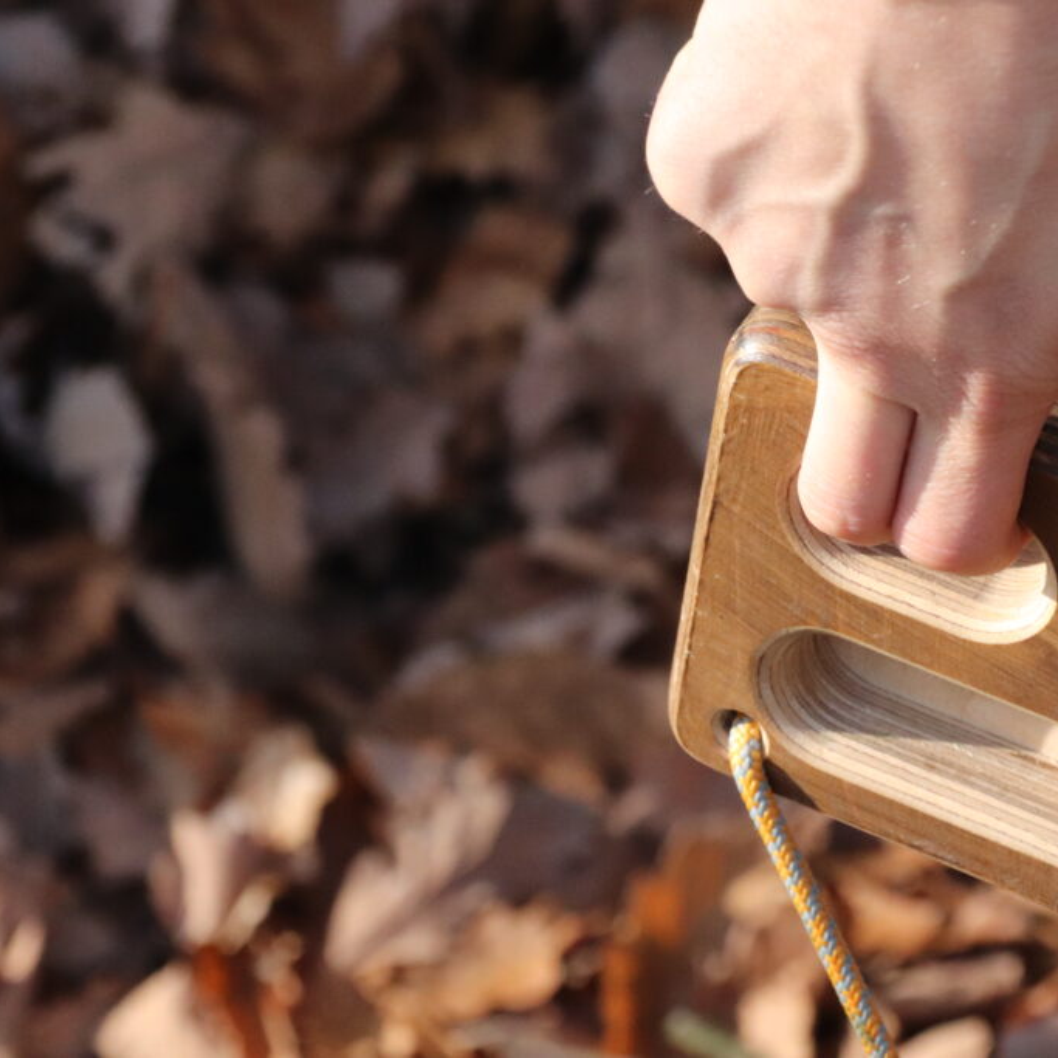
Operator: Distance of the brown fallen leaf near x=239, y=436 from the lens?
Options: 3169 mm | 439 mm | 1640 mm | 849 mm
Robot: 849 mm
